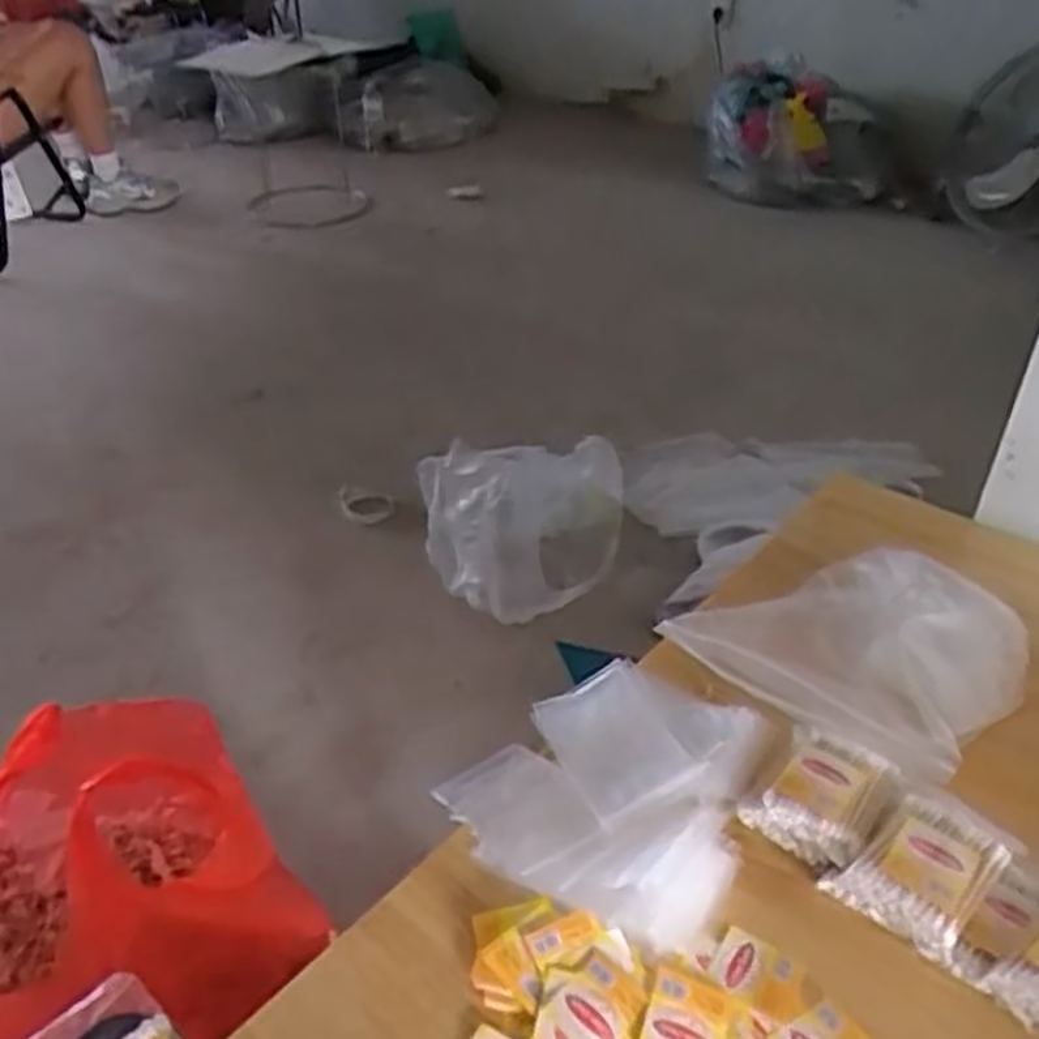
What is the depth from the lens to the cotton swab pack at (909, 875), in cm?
53.0
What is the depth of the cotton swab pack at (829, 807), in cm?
56.8
